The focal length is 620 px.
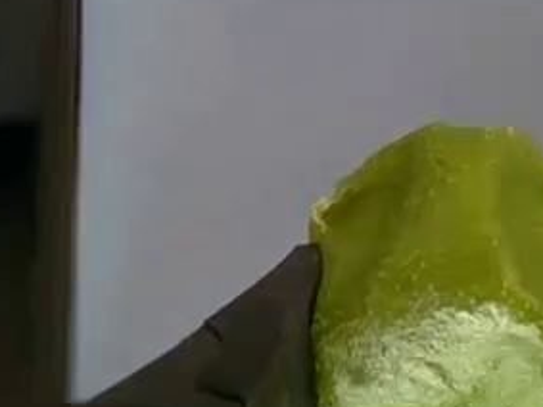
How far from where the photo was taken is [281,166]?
24.9 centimetres

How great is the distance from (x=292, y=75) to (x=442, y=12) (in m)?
0.06

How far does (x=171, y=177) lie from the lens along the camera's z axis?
27.7cm

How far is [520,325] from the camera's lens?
7.3 centimetres

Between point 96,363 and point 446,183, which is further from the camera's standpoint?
point 96,363

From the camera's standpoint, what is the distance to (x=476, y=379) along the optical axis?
0.08m

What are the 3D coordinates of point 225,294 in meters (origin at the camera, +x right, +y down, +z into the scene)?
(-0.017, 0.036, 0.261)

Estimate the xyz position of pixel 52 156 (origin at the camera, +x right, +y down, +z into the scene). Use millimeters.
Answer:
(-102, -23, 318)

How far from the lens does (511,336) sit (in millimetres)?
74

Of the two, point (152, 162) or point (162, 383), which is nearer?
point (162, 383)

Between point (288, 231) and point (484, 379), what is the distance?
169 millimetres

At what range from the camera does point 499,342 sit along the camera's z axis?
0.245ft

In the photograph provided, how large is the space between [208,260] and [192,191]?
30 millimetres

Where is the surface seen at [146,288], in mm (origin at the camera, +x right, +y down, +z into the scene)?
(-51, 36, 281)

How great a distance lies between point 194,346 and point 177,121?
21.4 centimetres

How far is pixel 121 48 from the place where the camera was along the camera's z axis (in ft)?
0.97

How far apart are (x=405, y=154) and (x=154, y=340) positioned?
20.9 cm

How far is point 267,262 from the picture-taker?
251mm

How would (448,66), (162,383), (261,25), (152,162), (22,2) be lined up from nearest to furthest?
(162,383)
(448,66)
(261,25)
(152,162)
(22,2)

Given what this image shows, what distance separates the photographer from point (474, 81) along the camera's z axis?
0.21m

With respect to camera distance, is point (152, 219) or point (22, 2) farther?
point (22, 2)

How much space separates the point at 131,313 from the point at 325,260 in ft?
0.68

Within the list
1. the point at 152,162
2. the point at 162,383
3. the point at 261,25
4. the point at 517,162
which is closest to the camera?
the point at 162,383
